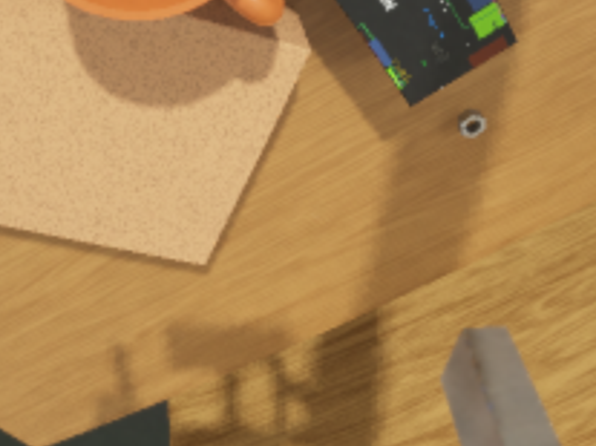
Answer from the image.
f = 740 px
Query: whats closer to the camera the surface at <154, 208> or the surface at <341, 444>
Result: the surface at <154, 208>
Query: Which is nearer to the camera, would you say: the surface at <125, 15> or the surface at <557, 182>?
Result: the surface at <125, 15>
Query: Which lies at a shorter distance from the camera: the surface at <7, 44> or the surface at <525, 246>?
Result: the surface at <7, 44>
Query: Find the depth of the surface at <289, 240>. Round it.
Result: 42 centimetres
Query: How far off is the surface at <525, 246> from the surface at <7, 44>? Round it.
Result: 56 centimetres
